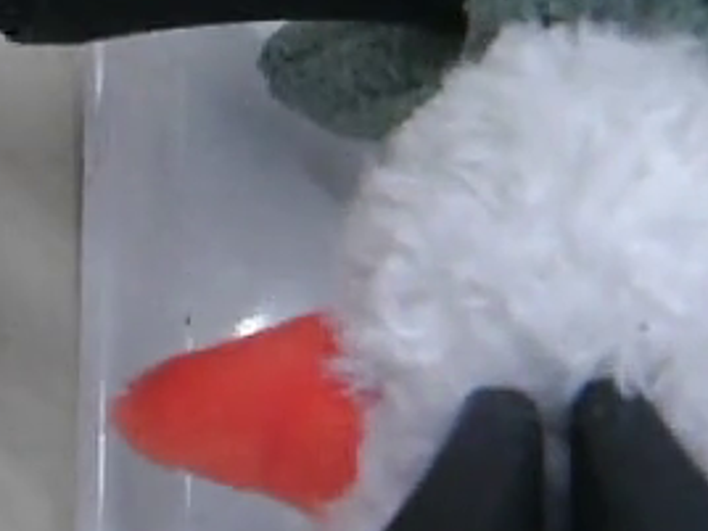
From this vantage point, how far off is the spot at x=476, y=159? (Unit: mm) 132 millimeters
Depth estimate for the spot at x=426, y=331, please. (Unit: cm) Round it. 13 centimeters
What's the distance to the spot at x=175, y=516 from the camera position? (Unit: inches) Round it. 11 inches
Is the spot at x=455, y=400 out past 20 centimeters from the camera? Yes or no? no
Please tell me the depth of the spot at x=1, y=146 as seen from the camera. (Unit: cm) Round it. 29 centimeters
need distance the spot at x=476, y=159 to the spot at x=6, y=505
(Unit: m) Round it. 0.17 meters
